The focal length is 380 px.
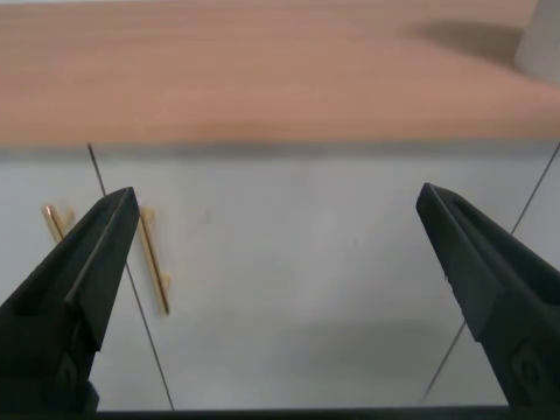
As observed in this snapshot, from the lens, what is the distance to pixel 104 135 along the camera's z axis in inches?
10.87

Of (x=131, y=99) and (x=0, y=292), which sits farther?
(x=0, y=292)

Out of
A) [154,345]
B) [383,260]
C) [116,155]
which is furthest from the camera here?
[154,345]

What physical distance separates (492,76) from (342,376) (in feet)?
1.462

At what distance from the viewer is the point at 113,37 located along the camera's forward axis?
0.486m

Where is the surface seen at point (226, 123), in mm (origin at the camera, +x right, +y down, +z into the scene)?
(-41, -66, 284)

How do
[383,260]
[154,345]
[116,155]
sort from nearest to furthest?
[116,155] < [383,260] < [154,345]

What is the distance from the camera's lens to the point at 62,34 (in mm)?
502

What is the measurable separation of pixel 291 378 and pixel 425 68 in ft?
1.519

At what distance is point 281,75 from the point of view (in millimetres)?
370

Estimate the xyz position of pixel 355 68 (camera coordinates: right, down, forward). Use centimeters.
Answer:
(7.6, -14.5, 39.0)

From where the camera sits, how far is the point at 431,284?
0.423 meters

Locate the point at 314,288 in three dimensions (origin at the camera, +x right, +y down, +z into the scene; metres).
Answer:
(0.037, 0.087, 0.418)

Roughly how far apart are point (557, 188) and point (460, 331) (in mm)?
240

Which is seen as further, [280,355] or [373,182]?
[280,355]

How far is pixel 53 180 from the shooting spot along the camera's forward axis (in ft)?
0.989

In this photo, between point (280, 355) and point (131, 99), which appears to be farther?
point (280, 355)

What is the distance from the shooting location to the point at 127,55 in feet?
1.394

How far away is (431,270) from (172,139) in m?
0.296

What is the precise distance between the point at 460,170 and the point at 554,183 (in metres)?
0.090

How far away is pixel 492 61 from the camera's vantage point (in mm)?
414

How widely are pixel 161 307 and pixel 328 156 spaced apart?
24.8cm

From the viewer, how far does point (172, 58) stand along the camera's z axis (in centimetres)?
41.4
